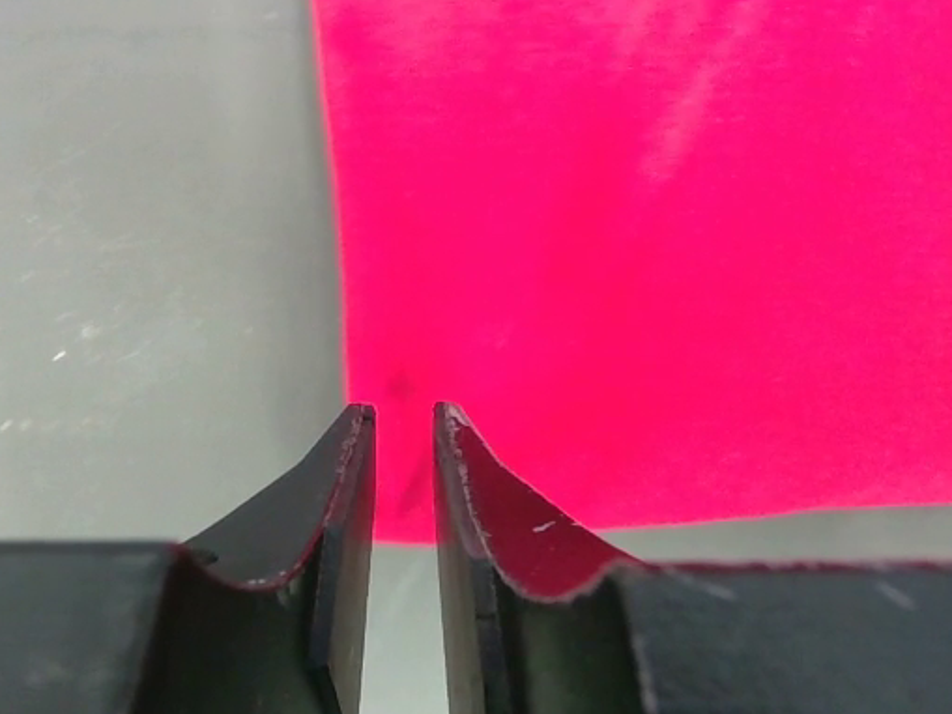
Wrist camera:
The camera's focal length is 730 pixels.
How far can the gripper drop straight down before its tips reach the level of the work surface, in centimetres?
I'd estimate 3.3 cm.
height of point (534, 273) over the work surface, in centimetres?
Its height is 1.6 cm.
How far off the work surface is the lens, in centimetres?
It's 17.8 cm up.
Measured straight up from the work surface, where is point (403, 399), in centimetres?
It's 1.7 cm up.
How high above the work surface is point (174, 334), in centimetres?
Its height is 0.0 cm.
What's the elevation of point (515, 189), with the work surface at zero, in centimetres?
Its height is 1.5 cm.
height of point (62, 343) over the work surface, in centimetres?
Its height is 0.0 cm.
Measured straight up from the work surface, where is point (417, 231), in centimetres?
It's 1.6 cm up.
